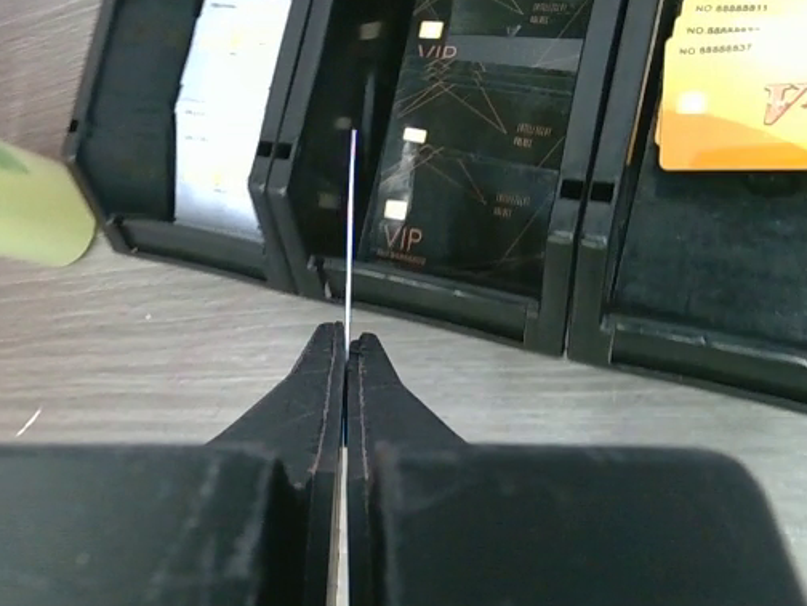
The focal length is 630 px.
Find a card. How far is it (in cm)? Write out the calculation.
Pixel: (762, 101)
Edge pixels: (761, 34), (763, 169)
Apparent span = √((763 - 761)² + (169 - 34)²) = 135 px
True span ≈ 5.2 cm
Distance from the camera = focal length · true span / apparent span = 630 · 5.2 / 135 = 24.3 cm
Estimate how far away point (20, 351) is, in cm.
40.2
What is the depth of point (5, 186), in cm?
32.9
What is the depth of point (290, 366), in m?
0.323
